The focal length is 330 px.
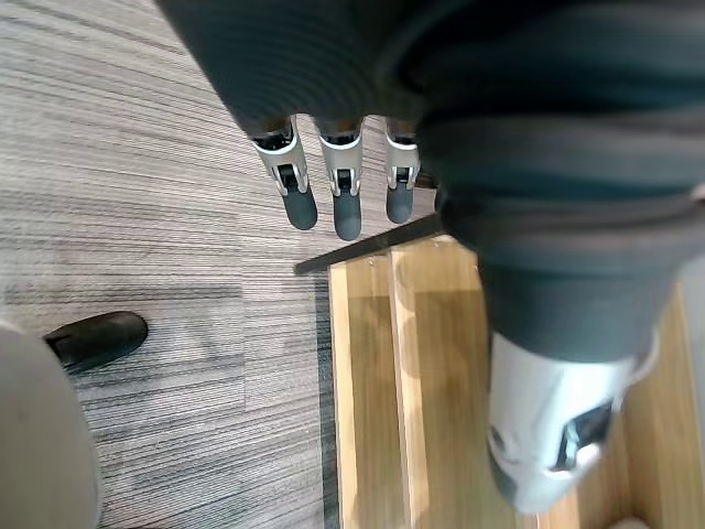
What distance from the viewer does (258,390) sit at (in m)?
0.574

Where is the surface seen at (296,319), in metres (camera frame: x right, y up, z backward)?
(-0.124, -0.086, -0.627)

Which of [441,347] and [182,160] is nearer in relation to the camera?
[441,347]

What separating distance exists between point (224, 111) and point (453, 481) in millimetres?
667

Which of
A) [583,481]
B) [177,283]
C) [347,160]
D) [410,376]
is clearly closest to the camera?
[347,160]

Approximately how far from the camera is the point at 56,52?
462mm

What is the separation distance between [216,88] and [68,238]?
20.82 inches

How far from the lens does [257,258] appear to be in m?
0.594

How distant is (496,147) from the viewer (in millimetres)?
49

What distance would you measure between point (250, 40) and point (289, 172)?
8.6 cm

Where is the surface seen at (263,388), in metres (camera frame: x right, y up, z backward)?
(-0.172, -0.200, -0.580)

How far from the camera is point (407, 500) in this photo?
399 mm

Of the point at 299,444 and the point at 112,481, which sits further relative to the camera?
the point at 299,444

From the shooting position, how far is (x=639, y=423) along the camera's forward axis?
0.388 metres

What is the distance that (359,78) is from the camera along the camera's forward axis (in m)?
0.061

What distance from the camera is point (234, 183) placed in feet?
1.907

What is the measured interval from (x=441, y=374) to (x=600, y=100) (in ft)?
1.365

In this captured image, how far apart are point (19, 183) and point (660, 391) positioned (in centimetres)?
82.3

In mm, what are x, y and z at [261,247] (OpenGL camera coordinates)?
(-182, 47, -600)

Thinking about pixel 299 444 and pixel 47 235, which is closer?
pixel 47 235

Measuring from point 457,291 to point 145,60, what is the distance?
592mm

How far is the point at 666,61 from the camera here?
3.7 cm

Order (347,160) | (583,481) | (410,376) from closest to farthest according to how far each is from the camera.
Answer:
(347,160)
(583,481)
(410,376)
